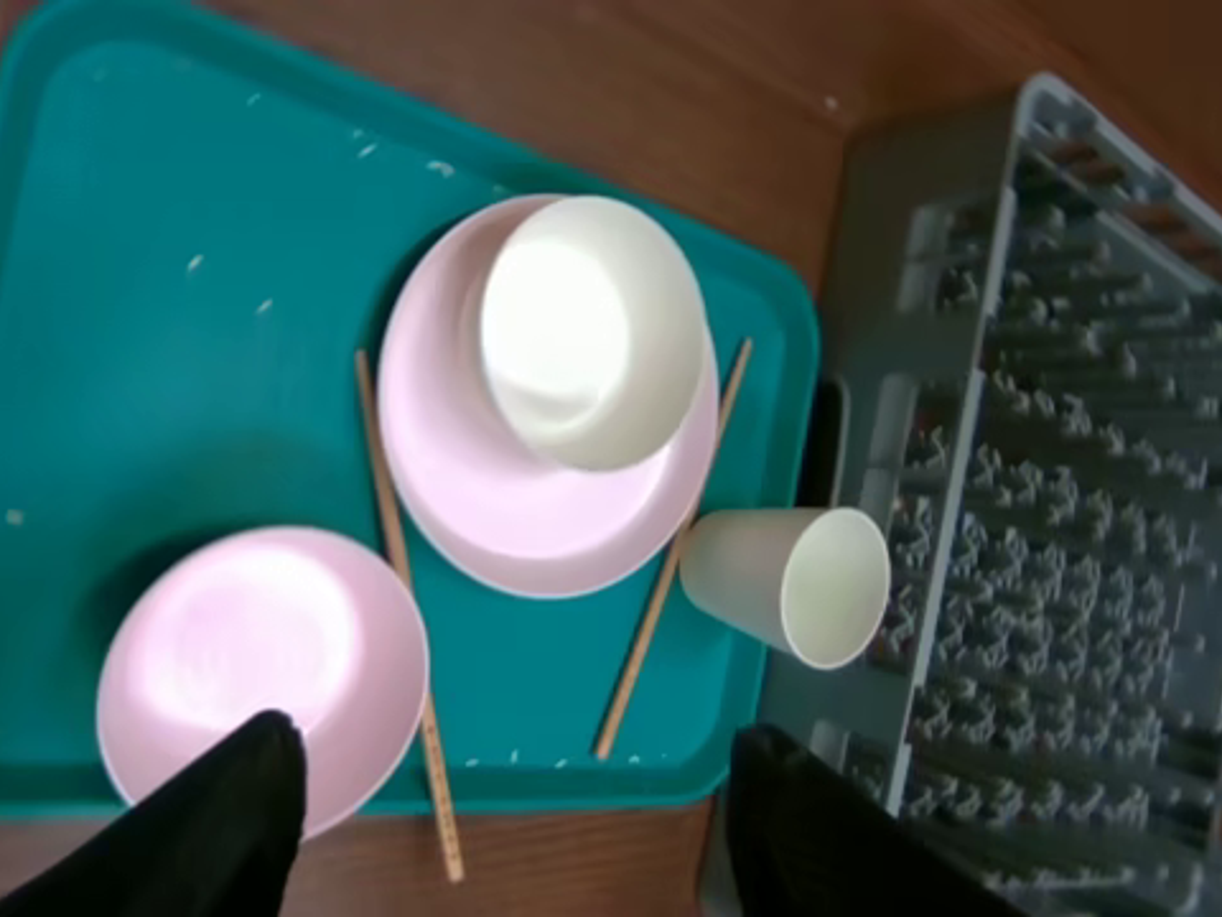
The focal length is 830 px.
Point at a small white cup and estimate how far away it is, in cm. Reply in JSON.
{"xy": [785, 569], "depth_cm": 37.6}
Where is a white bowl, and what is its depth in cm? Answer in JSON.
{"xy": [594, 329], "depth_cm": 40.5}
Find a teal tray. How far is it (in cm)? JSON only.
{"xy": [220, 189], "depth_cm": 32.6}
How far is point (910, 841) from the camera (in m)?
0.066
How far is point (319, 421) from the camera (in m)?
0.351
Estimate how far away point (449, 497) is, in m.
0.375
